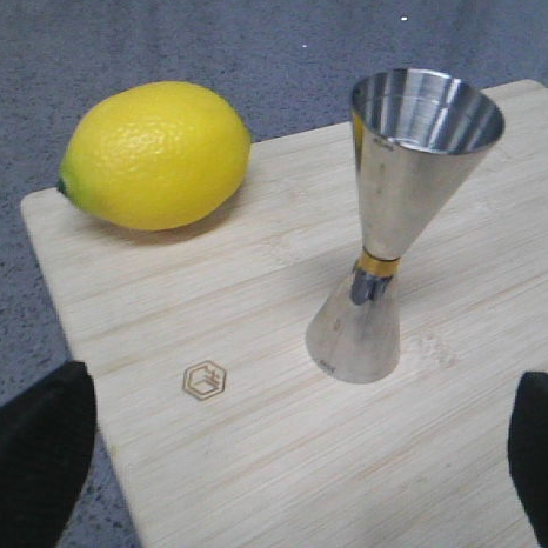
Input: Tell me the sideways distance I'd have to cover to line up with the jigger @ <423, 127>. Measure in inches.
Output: For the jigger @ <423, 127>: 1.5 in to the right.
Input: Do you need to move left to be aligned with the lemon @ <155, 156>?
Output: yes
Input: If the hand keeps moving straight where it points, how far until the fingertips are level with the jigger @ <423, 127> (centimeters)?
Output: Estimated 9.1 cm.
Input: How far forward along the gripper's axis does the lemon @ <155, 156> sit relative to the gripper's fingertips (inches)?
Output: About 5.7 in along the axis.
